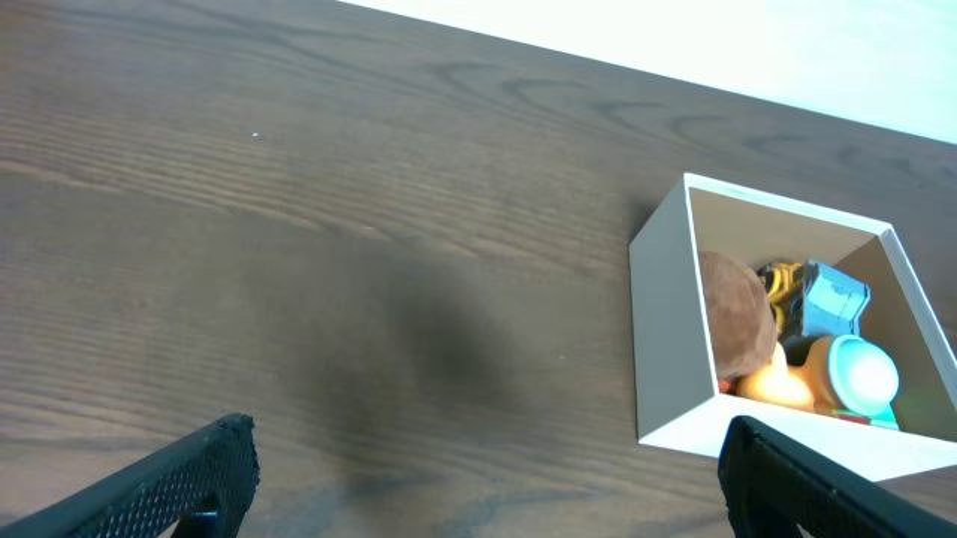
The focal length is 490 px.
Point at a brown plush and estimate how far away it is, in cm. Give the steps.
Pixel: (742, 328)
Endpoints: (732, 261), (748, 373)
Apparent size = √((748 - 732)² + (373 - 261)²) = 113 px
Actual size ≈ 8.2 cm
Distance from the camera = focal length · actual size / apparent size = 490 · 8.2 / 113 = 35.6 cm
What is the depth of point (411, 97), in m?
0.521
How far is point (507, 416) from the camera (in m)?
0.352
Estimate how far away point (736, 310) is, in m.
0.340
